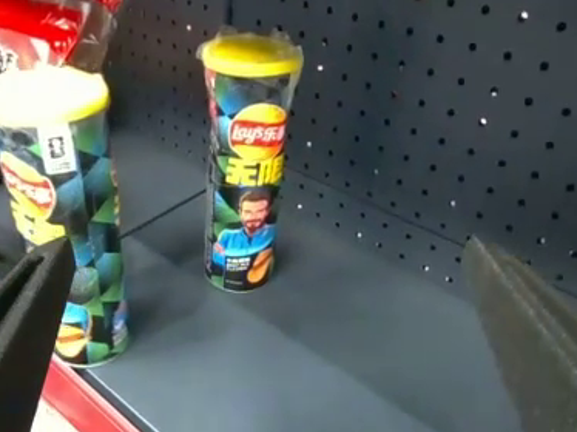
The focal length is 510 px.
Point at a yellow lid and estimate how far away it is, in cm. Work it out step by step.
Position in the image: (250, 56)
Edges: (201, 51), (301, 60)
Size in the image = √((301 − 201)² + (60 − 51)²) = 100 px
Physical size ≈ 6.7 cm
Distance = focal length × physical size ÷ size in the image = 510 × 6.7 ÷ 100 = 34.2 cm
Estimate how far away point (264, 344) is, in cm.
42.1
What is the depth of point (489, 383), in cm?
40.1
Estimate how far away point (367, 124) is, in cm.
45.5
